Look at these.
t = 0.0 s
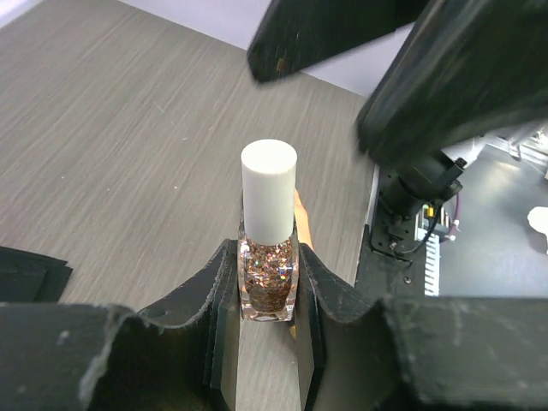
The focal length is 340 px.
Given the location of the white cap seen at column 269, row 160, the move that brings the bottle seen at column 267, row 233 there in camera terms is 0.00m to the right, 0.02m up and 0.01m back.
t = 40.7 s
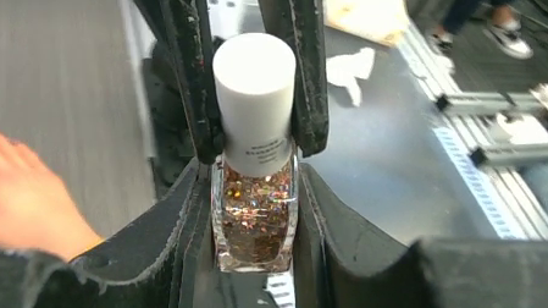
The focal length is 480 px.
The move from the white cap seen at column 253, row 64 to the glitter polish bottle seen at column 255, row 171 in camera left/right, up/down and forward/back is 0.00m to the right, 0.02m down and 0.02m forward.
